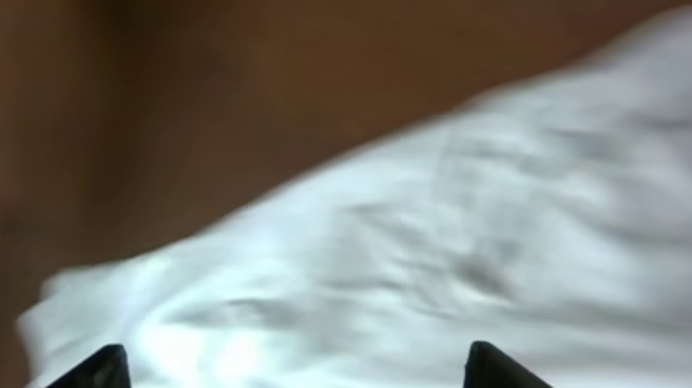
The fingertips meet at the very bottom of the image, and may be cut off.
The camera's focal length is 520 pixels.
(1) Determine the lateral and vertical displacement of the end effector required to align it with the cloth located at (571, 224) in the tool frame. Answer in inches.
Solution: 6.0 in right; 2.4 in down
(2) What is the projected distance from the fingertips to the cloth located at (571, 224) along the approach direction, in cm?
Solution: 18.2 cm
